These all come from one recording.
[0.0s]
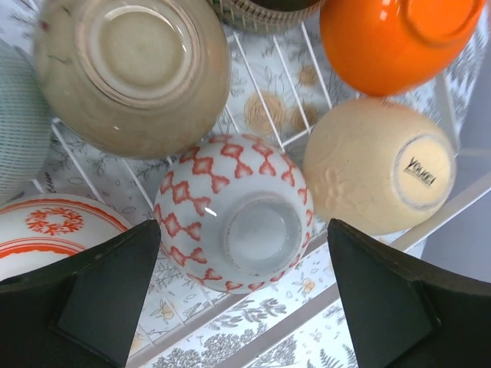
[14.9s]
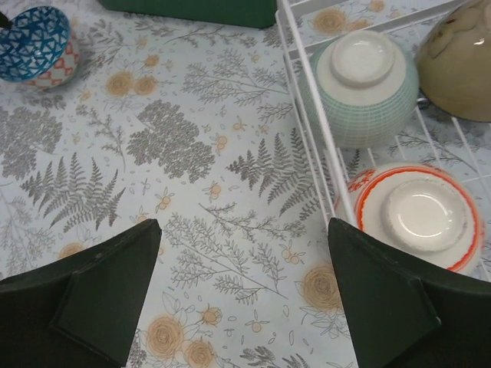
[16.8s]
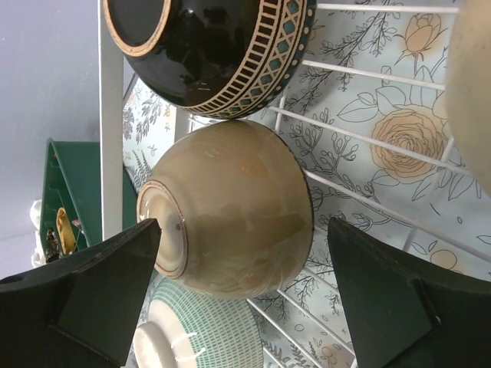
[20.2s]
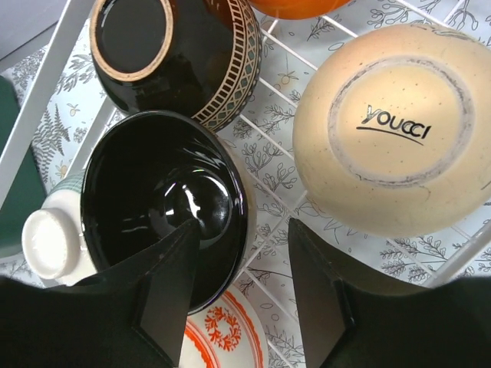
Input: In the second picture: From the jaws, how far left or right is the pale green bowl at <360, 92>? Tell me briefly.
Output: Roughly 9.3 centimetres to the right for the pale green bowl at <360, 92>.
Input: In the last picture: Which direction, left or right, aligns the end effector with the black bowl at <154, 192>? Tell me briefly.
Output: For the black bowl at <154, 192>, it's left.
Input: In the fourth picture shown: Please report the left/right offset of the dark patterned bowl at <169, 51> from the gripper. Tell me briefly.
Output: Roughly 3.7 centimetres to the left for the dark patterned bowl at <169, 51>.
